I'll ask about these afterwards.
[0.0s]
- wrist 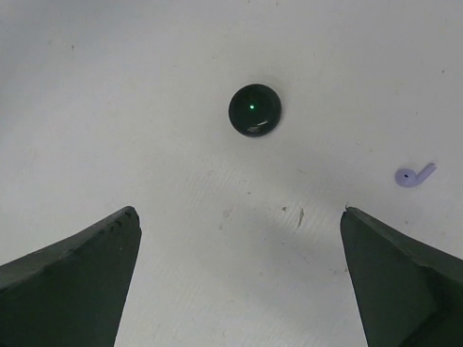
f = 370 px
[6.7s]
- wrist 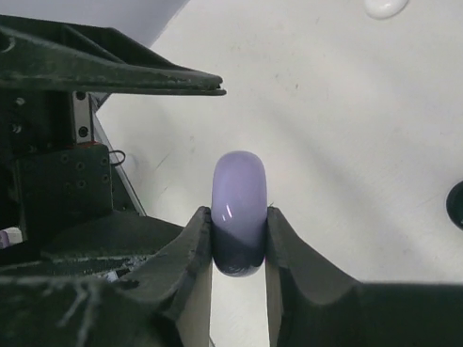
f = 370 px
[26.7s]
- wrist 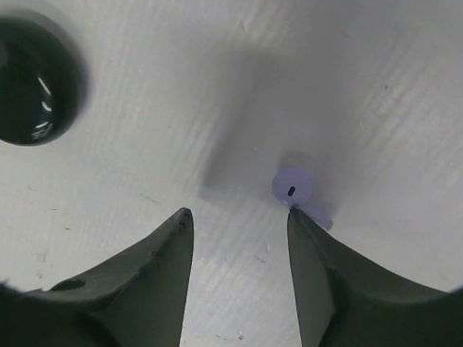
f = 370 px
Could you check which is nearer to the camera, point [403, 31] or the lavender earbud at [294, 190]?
Point [403, 31].
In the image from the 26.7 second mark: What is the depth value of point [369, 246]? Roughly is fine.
~158mm.
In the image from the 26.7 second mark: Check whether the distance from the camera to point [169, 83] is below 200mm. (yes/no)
Yes.
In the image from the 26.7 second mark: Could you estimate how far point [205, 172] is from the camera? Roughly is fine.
~158mm.
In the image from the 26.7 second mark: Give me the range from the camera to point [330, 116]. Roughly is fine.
~137mm.
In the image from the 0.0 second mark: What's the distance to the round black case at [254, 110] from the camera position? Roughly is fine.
~326mm.
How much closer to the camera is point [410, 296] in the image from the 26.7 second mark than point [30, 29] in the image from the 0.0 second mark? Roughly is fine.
382mm.
